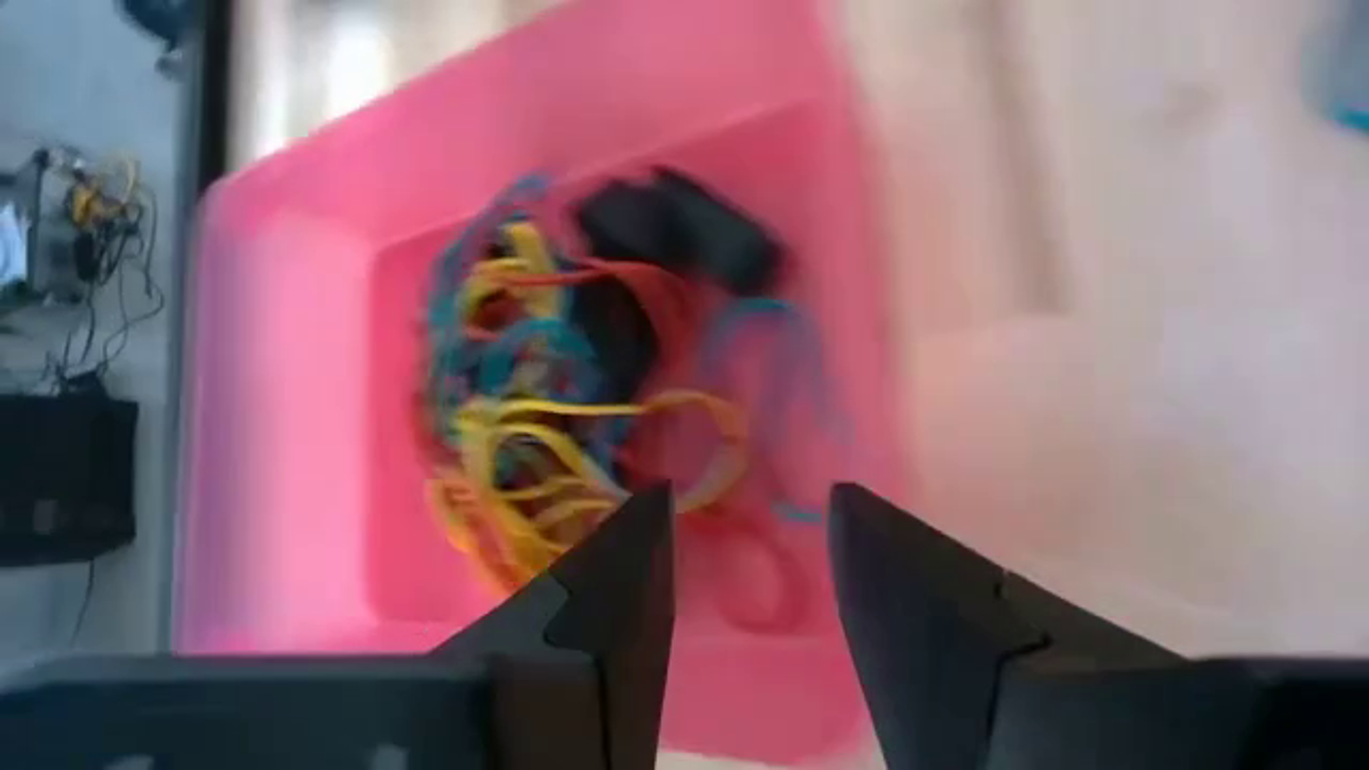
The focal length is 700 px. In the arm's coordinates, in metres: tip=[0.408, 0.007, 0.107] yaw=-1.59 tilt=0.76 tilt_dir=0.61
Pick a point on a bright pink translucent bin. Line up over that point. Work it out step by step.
Bright pink translucent bin: at (696, 84)
Going straight down, the gripper lands at: (899, 533)
Error right in the picture ≈ -0.044 m
Error up in the picture ≈ 0.136 m
Picture right, in the arm's axes = (cos(yaw), sin(yaw)) = (cos(-1.59), sin(-1.59)) = (-0.019, -1.000)
Picture up, in the arm's axes = (-sin(yaw), cos(yaw)) = (1.000, -0.019)
Move = error right × picture right + error up × picture up = -0.044 × (-0.019, -1.000) + 0.136 × (1.000, -0.019) = (0.137, 0.041) m
Target = tip + move = (0.408, 0.007) + (0.137, 0.041) = (0.545, 0.048) m
Length of the move = √(0.137² + 0.041²) = 0.143 m
Lined up to begin with (within 0.02 m)? 0.143 ≥ 0.02, so no
